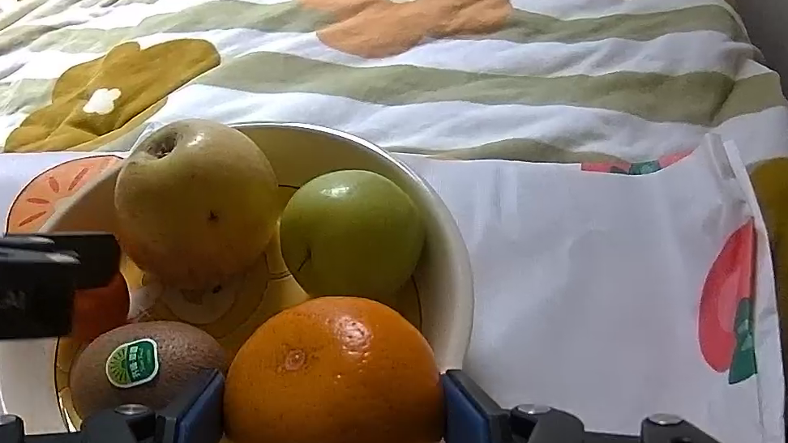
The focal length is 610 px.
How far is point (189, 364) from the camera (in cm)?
20.4
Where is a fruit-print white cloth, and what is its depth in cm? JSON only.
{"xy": [592, 268], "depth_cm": 25.0}
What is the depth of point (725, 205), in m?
0.229
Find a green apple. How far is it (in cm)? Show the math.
Pixel: (349, 232)
Edge pixels: (279, 229), (424, 239)
Apparent span = sqrt((424 - 279)**2 + (239 - 229)**2) = 145 px
Physical span ~ 5.7 cm
Depth = focal length * physical span / apparent span = 610 * 5.7 / 145 = 24.0 cm
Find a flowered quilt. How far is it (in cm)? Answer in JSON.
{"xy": [447, 15], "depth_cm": 71.9}
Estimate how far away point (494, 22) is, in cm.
70.1
